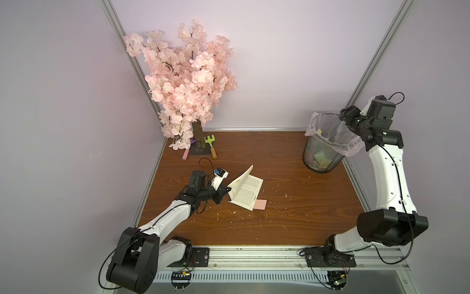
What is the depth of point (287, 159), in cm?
107.5
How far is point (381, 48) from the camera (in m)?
0.827
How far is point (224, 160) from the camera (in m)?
1.098
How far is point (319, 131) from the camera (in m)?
1.000
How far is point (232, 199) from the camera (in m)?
0.883
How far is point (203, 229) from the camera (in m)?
0.829
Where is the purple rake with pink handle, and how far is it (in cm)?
(184, 157), 107.4 cm
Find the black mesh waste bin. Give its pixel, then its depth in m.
(320, 155), 0.943 m
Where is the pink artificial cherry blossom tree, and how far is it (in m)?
(189, 80), 0.660 m
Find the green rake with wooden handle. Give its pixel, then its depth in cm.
(209, 140), 116.4 cm
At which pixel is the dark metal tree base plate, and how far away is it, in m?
(194, 151), 1.128 m
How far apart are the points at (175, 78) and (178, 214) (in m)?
0.544
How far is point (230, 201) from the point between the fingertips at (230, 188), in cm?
9.2
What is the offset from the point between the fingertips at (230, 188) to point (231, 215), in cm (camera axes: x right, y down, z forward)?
0.4, 13.5, 1.9
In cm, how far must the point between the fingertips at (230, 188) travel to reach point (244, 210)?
13.8
